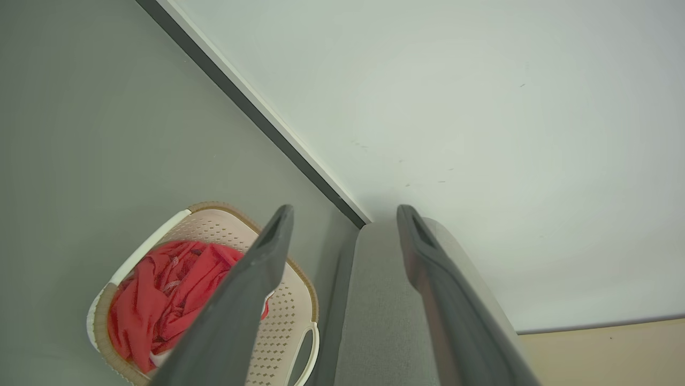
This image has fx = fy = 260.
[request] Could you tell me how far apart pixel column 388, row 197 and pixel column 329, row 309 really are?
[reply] 375 mm
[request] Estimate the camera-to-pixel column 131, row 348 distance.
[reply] 291 mm
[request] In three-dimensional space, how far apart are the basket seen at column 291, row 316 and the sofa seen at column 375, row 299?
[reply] 190 mm
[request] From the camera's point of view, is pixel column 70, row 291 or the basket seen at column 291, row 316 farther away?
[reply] The basket seen at column 291, row 316
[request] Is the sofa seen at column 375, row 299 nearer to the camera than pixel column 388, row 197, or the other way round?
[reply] The sofa seen at column 375, row 299
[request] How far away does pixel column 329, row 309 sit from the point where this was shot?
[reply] 697 mm
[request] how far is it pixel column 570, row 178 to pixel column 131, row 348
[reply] 967 mm
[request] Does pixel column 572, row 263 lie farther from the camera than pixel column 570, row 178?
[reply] Yes
